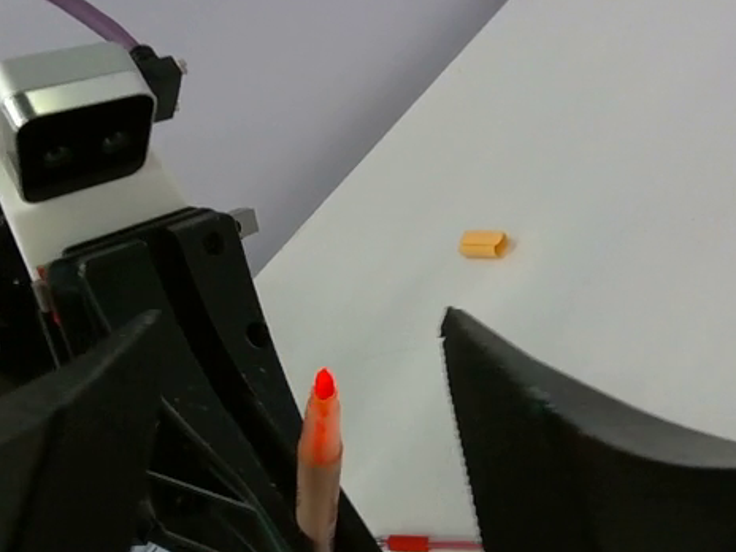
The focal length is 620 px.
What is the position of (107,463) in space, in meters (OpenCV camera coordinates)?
(-0.045, 0.032, 0.105)

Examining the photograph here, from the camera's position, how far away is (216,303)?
193 mm

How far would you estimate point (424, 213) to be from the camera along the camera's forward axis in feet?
2.119

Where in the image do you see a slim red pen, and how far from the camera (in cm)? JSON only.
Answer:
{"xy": [433, 544], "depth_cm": 41.5}

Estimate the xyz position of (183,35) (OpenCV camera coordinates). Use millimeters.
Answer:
(-212, -277, 683)

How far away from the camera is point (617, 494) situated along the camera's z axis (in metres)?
0.071

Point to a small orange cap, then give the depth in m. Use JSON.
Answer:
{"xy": [484, 243], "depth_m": 0.544}

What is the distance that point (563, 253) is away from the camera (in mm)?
507

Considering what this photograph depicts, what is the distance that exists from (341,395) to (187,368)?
0.380 metres

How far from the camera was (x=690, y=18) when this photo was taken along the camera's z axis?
0.594 metres

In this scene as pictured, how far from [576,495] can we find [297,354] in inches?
21.72

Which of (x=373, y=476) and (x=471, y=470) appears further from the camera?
(x=373, y=476)

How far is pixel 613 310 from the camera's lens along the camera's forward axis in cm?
45.0

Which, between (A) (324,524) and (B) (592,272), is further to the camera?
(B) (592,272)

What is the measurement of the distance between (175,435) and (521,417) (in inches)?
4.35

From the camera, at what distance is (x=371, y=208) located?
70.9cm

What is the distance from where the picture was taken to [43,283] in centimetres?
18.2

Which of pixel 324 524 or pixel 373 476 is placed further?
pixel 373 476

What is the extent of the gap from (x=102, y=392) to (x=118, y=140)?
0.107m
